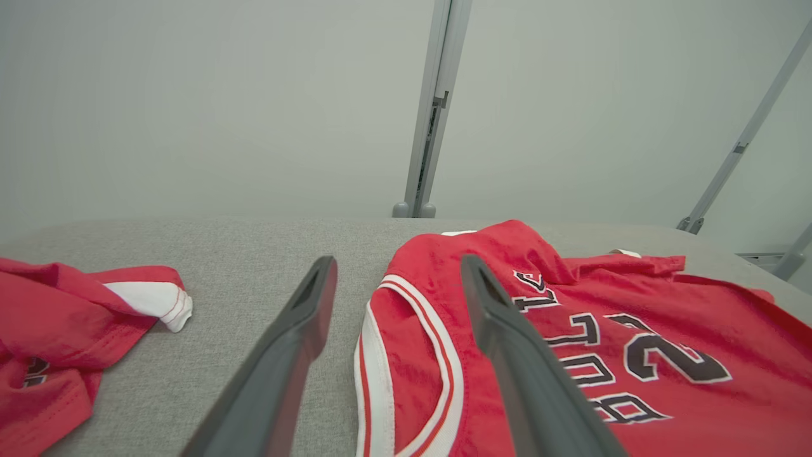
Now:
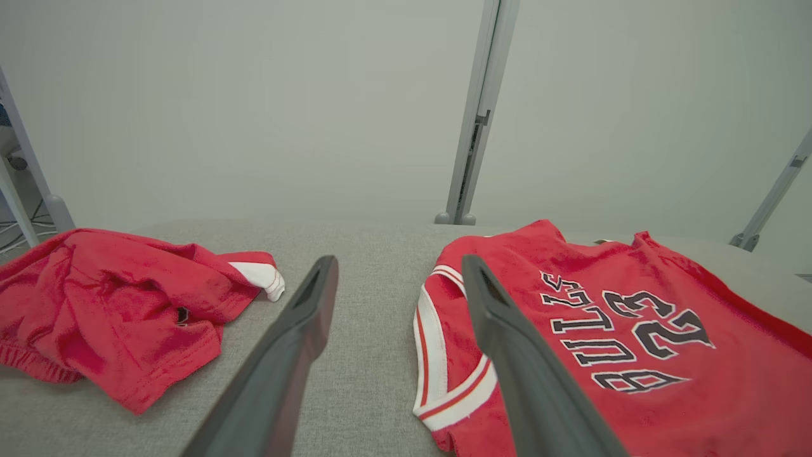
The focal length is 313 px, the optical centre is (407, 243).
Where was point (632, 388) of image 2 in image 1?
[611, 420]
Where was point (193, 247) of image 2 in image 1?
[55, 268]
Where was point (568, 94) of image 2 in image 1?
[529, 76]
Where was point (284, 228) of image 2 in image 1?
[205, 229]
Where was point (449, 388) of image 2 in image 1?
[397, 447]
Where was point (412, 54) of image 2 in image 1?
[361, 25]
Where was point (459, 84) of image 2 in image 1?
[415, 62]
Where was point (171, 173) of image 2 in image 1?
[79, 162]
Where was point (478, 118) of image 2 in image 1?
[436, 100]
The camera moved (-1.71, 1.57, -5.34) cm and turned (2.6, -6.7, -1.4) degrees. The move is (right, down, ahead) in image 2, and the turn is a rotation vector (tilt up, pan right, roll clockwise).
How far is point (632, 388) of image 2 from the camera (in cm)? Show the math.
Same point in image 1: (611, 420)
Lens distortion: small
Corrected for the turn = (611, 420) rotated by (-2.6, 6.7, 1.4) degrees = (670, 463)
Shift in y = 463 - 388 = 75 px
Pixels from centre = 463 - 243 = 220 px
Depth = (focal length * move down - pixels from centre * move ahead) / shift = (313 * 1.57 - 220 * (-5.34)) / 75 = (491.41 - (-1174.8)) / 75 = 1666.21 / 75 = 22.2 cm
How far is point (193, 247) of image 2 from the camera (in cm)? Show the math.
Same point in image 1: (55, 268)
Lens distortion: too large to triangulate
Estimated depth ~ 26.2 cm
